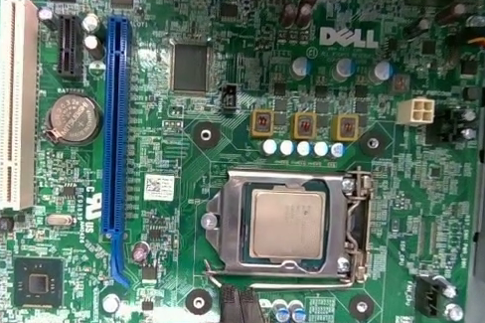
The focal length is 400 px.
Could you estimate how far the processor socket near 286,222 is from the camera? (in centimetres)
About 17.3 centimetres

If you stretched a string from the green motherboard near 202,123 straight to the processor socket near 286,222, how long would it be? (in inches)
About 2.2 inches

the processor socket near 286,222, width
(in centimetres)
About 3.2 centimetres

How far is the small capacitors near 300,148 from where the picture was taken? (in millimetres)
About 169 millimetres

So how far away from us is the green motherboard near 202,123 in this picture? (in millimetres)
About 174 millimetres

